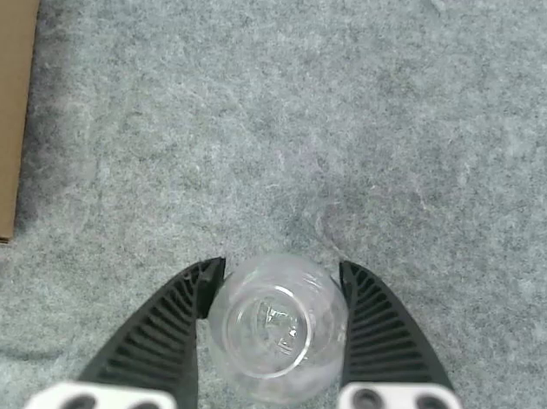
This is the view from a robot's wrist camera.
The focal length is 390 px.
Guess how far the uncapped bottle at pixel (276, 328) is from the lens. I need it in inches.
Somewhere near 4.9 inches.
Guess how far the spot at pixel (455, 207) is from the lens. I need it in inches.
About 8.5 inches from the camera.
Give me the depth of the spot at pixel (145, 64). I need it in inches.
9.0 inches or so.
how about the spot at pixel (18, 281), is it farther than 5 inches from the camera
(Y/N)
Y
